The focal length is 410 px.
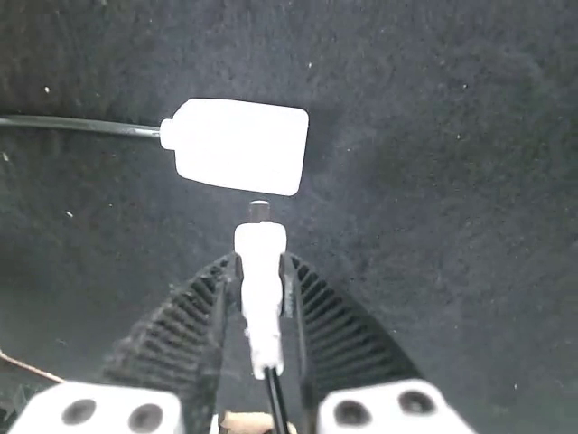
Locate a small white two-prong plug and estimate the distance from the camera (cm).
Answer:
[260, 238], 13.2 cm

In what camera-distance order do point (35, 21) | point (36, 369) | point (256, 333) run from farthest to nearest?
point (36, 369) → point (35, 21) → point (256, 333)

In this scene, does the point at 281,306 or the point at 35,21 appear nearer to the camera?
the point at 281,306

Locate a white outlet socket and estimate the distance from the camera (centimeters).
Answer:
(237, 146), 14.9 centimeters

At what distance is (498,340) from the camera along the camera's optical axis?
21.7 centimetres

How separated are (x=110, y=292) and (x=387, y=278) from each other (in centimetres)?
14.4

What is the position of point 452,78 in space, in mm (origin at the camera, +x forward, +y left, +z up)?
(151, -62, 49)

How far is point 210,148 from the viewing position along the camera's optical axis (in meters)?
0.15

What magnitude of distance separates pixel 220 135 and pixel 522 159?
120mm

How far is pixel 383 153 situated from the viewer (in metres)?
0.17

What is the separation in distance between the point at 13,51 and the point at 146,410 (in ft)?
0.48

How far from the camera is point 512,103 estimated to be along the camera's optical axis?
0.507ft

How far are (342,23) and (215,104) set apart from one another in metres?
0.05

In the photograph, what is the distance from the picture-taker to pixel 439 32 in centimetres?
14.3

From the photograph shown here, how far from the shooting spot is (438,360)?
227 millimetres

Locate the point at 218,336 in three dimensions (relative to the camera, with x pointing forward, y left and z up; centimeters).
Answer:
(10.1, 1.6, -3.1)

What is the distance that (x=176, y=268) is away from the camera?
0.678 feet

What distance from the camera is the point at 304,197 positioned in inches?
7.12

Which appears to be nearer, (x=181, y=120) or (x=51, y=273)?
(x=181, y=120)
